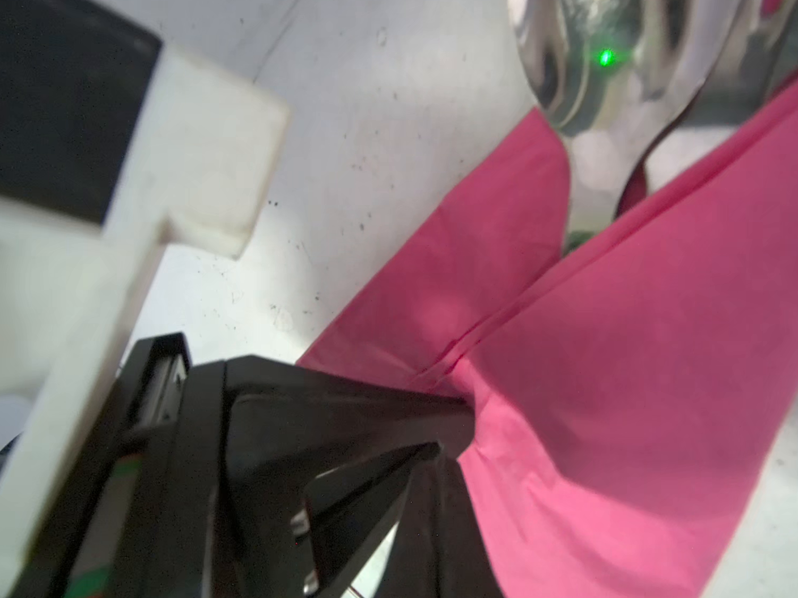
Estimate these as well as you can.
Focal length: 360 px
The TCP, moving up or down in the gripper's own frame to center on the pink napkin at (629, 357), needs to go 2.8 centimeters up.
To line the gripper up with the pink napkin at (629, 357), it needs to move 5.2 centimeters right.
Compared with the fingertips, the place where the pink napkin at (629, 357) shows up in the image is higher.
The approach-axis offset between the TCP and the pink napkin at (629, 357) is 1.1 centimeters.
